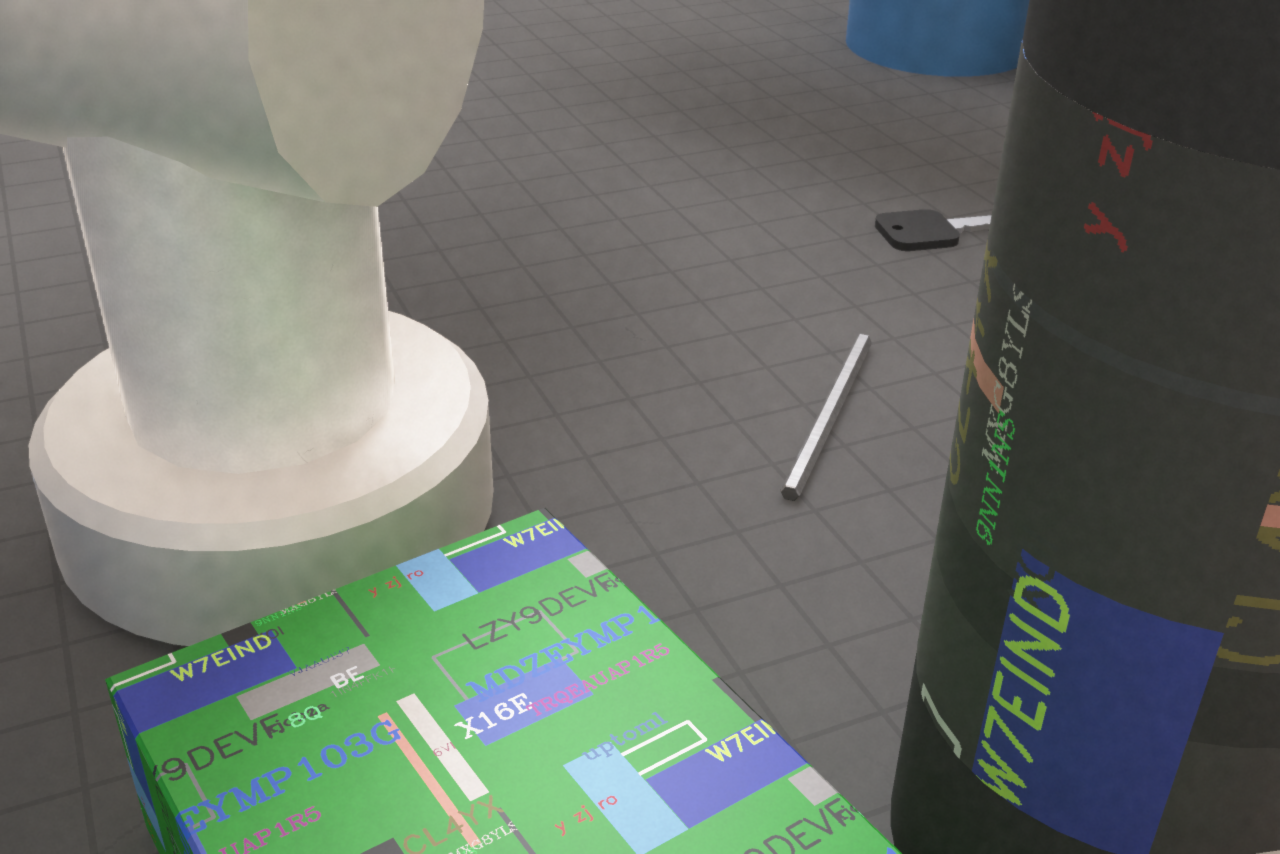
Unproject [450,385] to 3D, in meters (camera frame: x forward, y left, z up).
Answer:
(0.324, 0.045, 0.010)

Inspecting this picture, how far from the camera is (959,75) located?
61.5 centimetres

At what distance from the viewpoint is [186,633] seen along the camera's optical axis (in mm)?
291

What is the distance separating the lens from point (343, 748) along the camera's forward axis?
0.222 meters

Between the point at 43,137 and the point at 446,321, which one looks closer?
the point at 43,137

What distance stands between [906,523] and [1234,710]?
155 millimetres

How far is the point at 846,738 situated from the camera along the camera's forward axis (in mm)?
279

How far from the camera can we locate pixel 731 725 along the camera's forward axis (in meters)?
0.227

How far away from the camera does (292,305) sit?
0.908 feet

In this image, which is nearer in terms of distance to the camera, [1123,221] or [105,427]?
[1123,221]

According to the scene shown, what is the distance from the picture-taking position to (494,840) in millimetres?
207

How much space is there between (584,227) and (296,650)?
26.5cm

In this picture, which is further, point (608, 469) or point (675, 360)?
point (675, 360)

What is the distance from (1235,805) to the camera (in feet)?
0.645

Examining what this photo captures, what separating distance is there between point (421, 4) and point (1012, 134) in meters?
0.129

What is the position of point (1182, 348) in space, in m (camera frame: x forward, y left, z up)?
(0.163, -0.065, 0.009)

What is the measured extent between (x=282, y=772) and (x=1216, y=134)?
0.538 ft

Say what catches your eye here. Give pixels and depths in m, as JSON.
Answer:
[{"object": "key", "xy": [925, 229], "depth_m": 0.474}]
